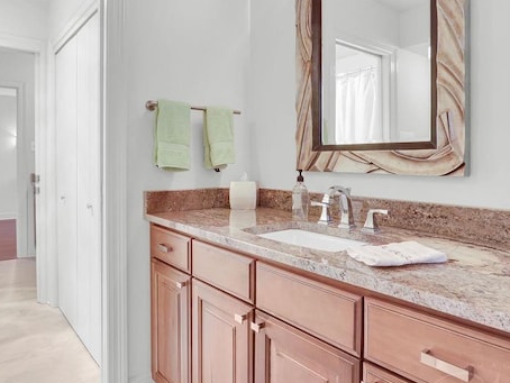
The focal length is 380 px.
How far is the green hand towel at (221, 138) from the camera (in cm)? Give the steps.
Opposite edges: (218, 107), (219, 169)
True size: about 32.3 cm
Apparent size = sqrt((219 - 218)^2 + (169 - 107)^2) = 62 px
Distance = focal length * true size / apparent size = 380 * 32.3 / 62 = 198.0 cm
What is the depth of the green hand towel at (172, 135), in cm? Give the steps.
Opposite edges: (172, 100), (172, 169)
True size: about 33.2 cm
Apparent size = 169 - 100 = 69 px
Distance = focal length * true size / apparent size = 380 * 33.2 / 69 = 182.8 cm
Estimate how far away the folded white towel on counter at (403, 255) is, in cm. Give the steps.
Opposite edges: (352, 258), (443, 251)
True size: about 22.6 cm
Apparent size = sqrt((443 - 352)^2 + (258 - 251)^2) = 91 px
Distance = focal length * true size / apparent size = 380 * 22.6 / 91 = 94.4 cm
